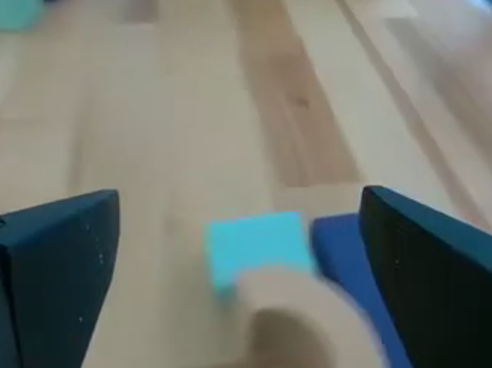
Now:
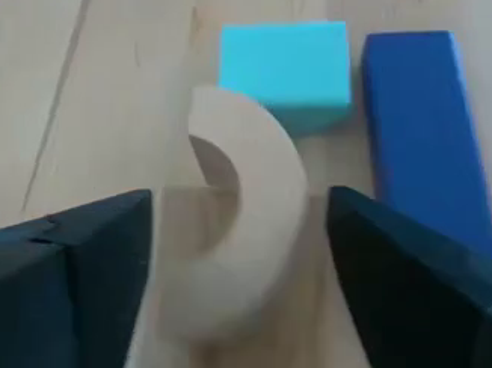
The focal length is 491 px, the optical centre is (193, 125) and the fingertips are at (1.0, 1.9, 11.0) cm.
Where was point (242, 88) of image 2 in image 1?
[232, 272]
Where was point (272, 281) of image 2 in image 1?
out of view
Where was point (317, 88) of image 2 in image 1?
[289, 265]
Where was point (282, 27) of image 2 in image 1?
[251, 220]
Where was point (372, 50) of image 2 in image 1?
[319, 231]
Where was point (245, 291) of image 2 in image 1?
out of view
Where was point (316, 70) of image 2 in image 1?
[285, 251]
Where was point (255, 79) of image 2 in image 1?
[243, 261]
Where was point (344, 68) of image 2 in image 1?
[304, 246]
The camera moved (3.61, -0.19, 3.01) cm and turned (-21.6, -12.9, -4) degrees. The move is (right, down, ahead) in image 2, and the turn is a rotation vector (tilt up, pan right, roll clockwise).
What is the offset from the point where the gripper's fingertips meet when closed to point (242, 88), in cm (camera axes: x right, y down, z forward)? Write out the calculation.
In image 1: (232, 272)
Lens distortion: small
Without the rotation = (232, 272) rotated by (21.6, 12.9, 4) degrees = (340, 90)
Parallax in x = 340 - 242 = 98 px
Pixels from centre = 340 - 193 = 147 px
Depth = (focal length * move right - pixels from centre * move ahead) / parallax = (491 * 3.61 - 147 * 3.01) / 98 = (1772.51 - 442.47) / 98 = 1330.04 / 98 = 13.6 cm
Right of the camera = (x - centre x) * depth / focal length = (242 - 193) * 13.6 / 491 = 1.4 cm
Down from the camera = (y - centre y) * depth / focal length = (88 - 125) * 13.6 / 491 = -1.0 cm
From the fingertips = (right, down, depth) - fingertips = (1.4, -1.0, 13.6) - (1.0, 1.9, 11.0) = (0.4, -2.9, 2.6) cm
Would the fingertips close on that exact spot? no
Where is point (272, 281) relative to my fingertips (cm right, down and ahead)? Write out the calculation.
In image 1: out of view, so can't triangulate
Estimated depth ≈ 10.4 cm
Right of the camera = (x - centre x) * depth / focal length = (272 - 193) * 10.4 / 491 = 1.7 cm
Down from the camera = (y - centre y) * depth / focal length = (281 - 125) * 10.4 / 491 = 3.3 cm
From the fingertips = (right, down, depth) - fingertips = (1.7, 3.3, 10.4) - (1.0, 1.9, 11.0) = (0.7, 1.4, -0.6) cm
Would the fingertips close on that exact spot? maybe
